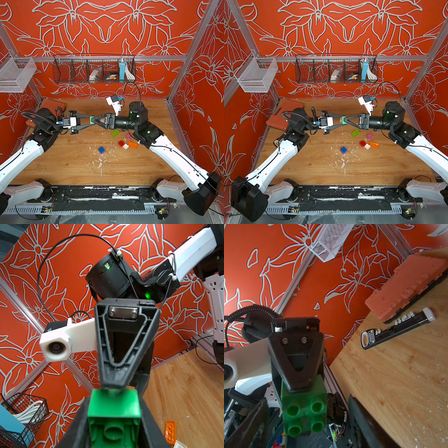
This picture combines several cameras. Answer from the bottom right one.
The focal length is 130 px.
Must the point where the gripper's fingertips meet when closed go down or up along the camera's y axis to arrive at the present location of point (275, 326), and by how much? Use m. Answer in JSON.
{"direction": "up", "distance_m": 0.061}

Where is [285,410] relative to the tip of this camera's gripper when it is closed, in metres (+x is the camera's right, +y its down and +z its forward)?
(-0.014, -0.001, -0.013)

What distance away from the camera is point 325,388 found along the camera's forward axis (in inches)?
3.75

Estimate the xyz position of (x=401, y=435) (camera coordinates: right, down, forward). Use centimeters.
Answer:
(17.3, 25.6, 40.0)

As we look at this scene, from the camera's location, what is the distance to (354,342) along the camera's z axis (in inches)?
28.41

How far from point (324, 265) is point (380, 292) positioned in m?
0.300

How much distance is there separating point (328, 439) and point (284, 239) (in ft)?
2.714

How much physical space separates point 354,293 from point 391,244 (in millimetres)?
284

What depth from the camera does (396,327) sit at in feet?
1.838

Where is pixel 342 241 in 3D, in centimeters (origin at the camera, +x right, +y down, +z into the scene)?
(2.0, -33.1, 48.0)

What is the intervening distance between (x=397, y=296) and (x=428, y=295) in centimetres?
9.7

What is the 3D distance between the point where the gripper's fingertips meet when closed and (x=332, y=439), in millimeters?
555

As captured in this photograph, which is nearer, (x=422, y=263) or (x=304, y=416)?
(x=304, y=416)

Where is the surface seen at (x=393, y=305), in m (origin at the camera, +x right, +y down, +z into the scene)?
(0.224, -0.117, 0.573)

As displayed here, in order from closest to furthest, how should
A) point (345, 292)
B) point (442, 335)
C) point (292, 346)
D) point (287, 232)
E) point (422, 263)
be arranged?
point (292, 346)
point (442, 335)
point (287, 232)
point (422, 263)
point (345, 292)

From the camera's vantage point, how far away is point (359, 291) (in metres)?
0.743

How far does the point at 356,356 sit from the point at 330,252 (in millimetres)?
447

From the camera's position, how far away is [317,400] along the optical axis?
89 mm

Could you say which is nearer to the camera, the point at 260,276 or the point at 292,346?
the point at 292,346

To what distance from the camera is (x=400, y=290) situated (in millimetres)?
581

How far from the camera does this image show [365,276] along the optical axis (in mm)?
726

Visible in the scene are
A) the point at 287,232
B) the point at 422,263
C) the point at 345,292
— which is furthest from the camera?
the point at 345,292

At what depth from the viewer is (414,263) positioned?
59.7cm

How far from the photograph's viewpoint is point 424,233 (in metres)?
0.636

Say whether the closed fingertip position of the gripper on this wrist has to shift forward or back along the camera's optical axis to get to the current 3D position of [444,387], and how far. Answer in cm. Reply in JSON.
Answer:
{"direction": "forward", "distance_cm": 29.9}

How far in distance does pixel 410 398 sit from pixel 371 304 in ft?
1.323
